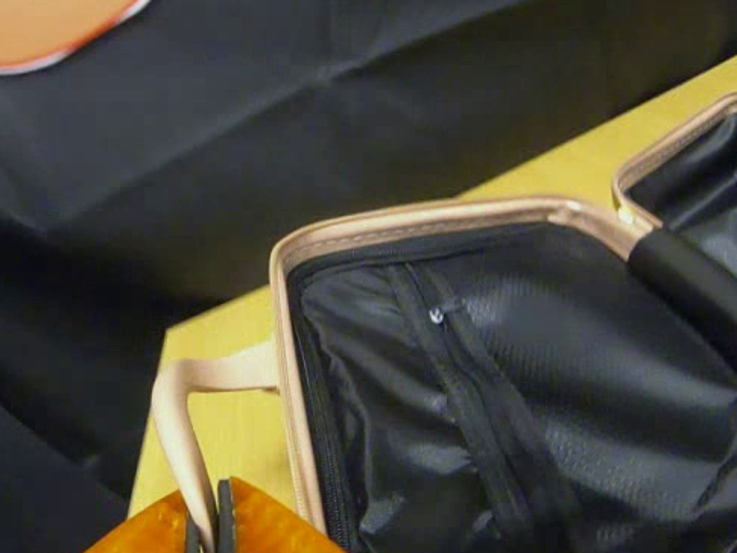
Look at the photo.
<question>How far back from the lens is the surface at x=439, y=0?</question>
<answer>About 37.1 centimeters.</answer>
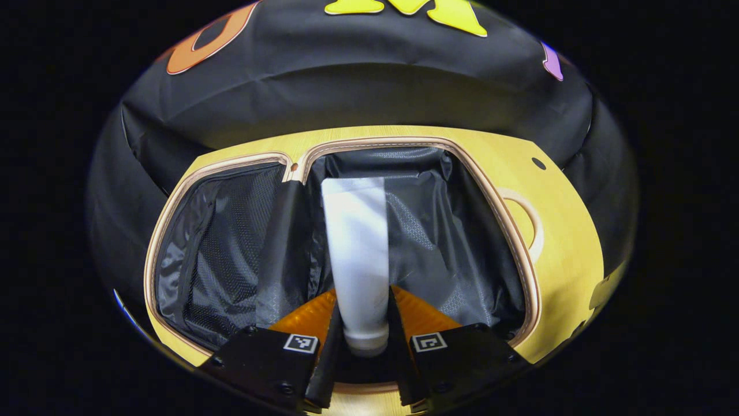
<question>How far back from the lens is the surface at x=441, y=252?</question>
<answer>About 19.5 centimeters.</answer>
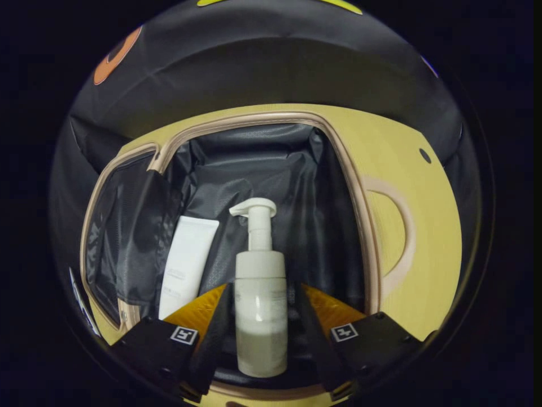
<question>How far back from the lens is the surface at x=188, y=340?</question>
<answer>About 5.3 centimeters.</answer>
